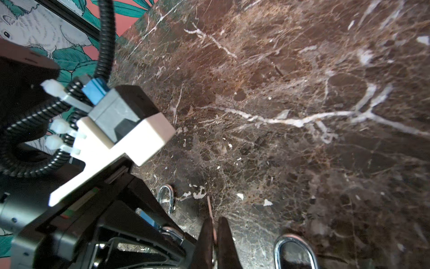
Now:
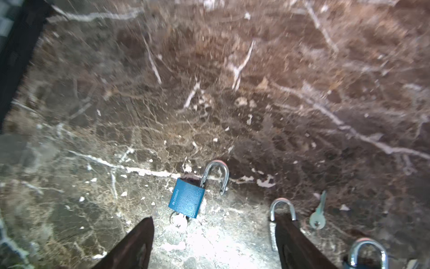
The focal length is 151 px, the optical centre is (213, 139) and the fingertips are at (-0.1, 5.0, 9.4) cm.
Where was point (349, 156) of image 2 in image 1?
[261, 145]
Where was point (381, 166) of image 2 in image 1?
[295, 144]
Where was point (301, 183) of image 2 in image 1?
[225, 186]
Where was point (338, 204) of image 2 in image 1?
[261, 199]
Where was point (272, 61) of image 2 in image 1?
[194, 91]
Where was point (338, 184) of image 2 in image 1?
[256, 178]
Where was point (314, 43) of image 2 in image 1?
[219, 61]
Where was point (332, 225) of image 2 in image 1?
[258, 226]
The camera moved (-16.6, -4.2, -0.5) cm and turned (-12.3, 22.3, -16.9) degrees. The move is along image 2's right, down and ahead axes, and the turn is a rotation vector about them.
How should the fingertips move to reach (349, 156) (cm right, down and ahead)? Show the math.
In image 1: (261, 145)
Lens distortion: small
With the camera's turn undone = (261, 145) rotated by (12.3, -22.3, 16.9) degrees = (203, 118)
Shift in x = 203 − 349 = -146 px
Pixels from centre = 203 − 213 = -10 px
Depth = (focal length × move right − pixels from centre × move ahead) ÷ shift = (151 × (-16.6) − (-10) × (-0.5)) ÷ (-146) = (-2506.6 − 5) ÷ (-146) = -2511.6 ÷ (-146) = 17.2 cm
Right of the camera ≈ 15.6 cm
Down from the camera ≈ 1.8 cm
From the fingertips = (right, down, depth) − fingertips = (15.6, 1.8, 17.2) − (-0.1, 5.0, 9.4) = (15.7, -3.2, 7.8) cm
Would closing now pinch that exact spot? no
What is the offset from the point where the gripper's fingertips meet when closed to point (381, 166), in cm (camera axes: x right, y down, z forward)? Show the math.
In image 1: (295, 144)
Lens distortion: small
With the camera's turn undone = (295, 144) rotated by (12.3, -22.3, 16.9) degrees = (230, 126)
Shift in x = 230 − 381 = -151 px
Pixels from centre = 230 − 213 = 17 px
Depth = (focal length × move right − pixels from centre × move ahead) ÷ shift = (151 × (-16.6) − 17 × (-0.5)) ÷ (-151) = (-2506.6 − (-8.5)) ÷ (-151) = -2498.1 ÷ (-151) = 16.5 cm
Right of the camera ≈ 18.5 cm
Down from the camera ≈ 2.8 cm
From the fingertips = (right, down, depth) − fingertips = (18.5, 2.8, 16.5) − (-0.1, 5.0, 9.4) = (18.6, -2.2, 7.1) cm
Would closing now pinch that exact spot? no
